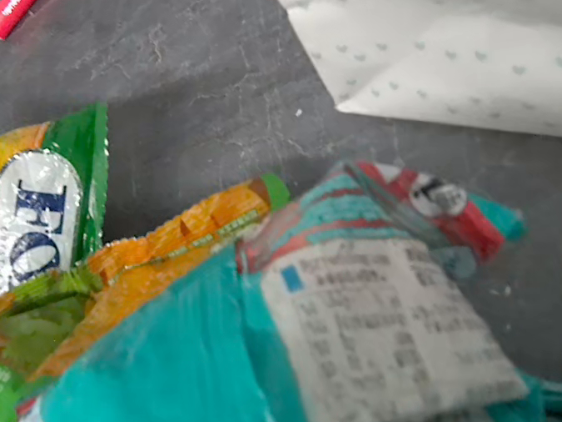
Report the depth value at the surface at (510,276). Use a full sentence. Measured from the camera, the surface at (510,276) is 17.2 centimetres away.
How far from the camera would you say the surface at (106,55) is? Use a full sentence. The surface at (106,55) appears at a camera distance of 29.7 centimetres.
the depth at the surface at (298,181)? Use a full sentence. The picture puts the surface at (298,181) at a depth of 21.5 centimetres.
How far does the surface at (361,325) lie from the point of view of this shot? Use a full sentence. Relative to the camera, the surface at (361,325) sits at a depth of 9.7 centimetres.
Do you think the surface at (142,117) or the surface at (254,293) is closer to the camera? Use a full sentence. In the comparison between the surface at (142,117) and the surface at (254,293), the closer to the camera is the surface at (254,293).
What's the camera depth reading for the surface at (549,133)? Use a full sentence. The picture puts the surface at (549,133) at a depth of 17.5 centimetres.
